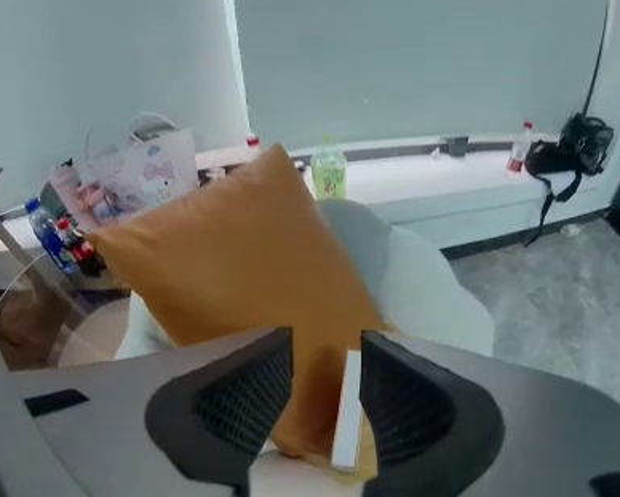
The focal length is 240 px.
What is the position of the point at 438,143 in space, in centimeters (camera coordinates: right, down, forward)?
(52.9, -42.3, 85.7)

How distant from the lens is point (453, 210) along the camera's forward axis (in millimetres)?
772

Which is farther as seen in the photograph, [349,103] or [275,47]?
[349,103]

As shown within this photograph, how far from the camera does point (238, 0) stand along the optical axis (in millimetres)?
442

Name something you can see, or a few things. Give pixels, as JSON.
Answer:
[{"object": "book", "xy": [344, 411]}, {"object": "cushion", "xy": [242, 250]}]

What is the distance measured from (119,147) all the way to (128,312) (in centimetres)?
59.1

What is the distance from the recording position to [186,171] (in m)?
0.764

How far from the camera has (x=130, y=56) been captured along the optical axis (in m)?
0.524

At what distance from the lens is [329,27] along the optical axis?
0.520 m

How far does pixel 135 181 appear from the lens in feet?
2.201

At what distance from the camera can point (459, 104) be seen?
2.313ft

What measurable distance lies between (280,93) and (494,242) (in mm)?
1097

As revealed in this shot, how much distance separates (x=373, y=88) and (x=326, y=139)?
26.2 centimetres

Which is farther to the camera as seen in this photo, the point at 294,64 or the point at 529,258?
the point at 529,258

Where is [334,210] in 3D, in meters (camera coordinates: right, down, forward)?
(0.064, -0.099, 0.619)

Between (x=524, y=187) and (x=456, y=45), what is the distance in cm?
59.8

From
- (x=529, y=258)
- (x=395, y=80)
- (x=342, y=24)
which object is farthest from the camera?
(x=529, y=258)

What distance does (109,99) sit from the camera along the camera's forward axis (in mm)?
601
